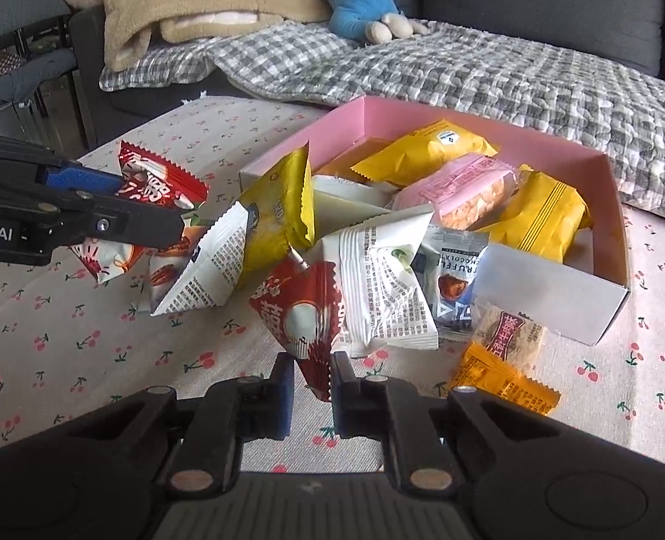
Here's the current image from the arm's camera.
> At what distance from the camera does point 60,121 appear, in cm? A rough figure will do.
~194 cm
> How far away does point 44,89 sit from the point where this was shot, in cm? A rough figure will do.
~193 cm
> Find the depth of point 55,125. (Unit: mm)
~1928 mm
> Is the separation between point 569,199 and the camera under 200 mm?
no
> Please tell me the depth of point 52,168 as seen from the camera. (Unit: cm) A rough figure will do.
~16 cm
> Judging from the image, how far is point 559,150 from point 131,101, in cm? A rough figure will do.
~83 cm
